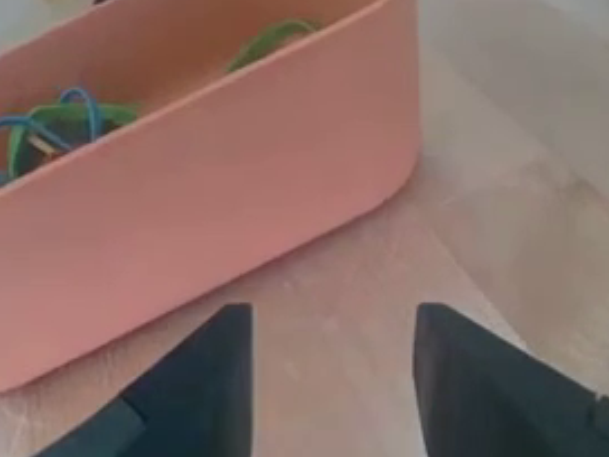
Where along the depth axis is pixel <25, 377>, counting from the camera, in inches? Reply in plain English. Pixel <25, 377> has a depth from the camera of 9.1 inches.
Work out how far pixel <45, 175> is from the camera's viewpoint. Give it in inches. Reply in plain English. Relative to the camera, pixel <45, 175> sits at a depth of 7.0 inches.
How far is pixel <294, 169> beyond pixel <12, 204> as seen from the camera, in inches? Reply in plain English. The difference in camera distance, pixel <294, 169> minus pixel <12, 204>, is 1.3 inches.
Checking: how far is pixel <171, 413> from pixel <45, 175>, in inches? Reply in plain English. In the real scene, pixel <171, 413> and pixel <45, 175> are separated by 4.8 inches, point to point.
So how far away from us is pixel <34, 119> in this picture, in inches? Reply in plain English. From the look of it, pixel <34, 119> is 11.2 inches from the camera.
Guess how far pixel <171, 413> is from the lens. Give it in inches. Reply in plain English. Pixel <171, 413> appears at a camera distance of 2.7 inches.
